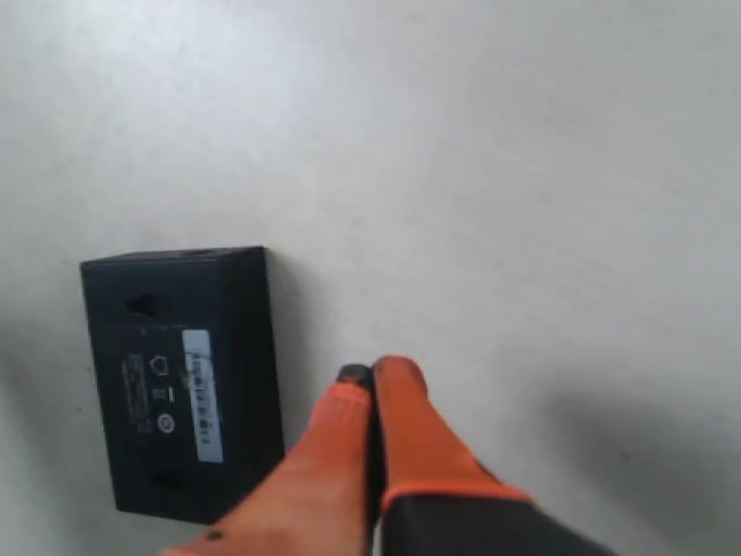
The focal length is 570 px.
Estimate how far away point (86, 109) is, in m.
0.18
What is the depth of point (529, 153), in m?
0.13
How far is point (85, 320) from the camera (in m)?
0.20
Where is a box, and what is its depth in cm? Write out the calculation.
Location: (183, 380)
Edge pixels: (98, 396), (277, 377)
Size in the image = √((277 − 98)² + (396 − 377)²) = 180 px
Physical size ≈ 5.2 cm
Depth = focal length × physical size ÷ size in the image = 570 × 5.2 ÷ 180 = 16.5 cm
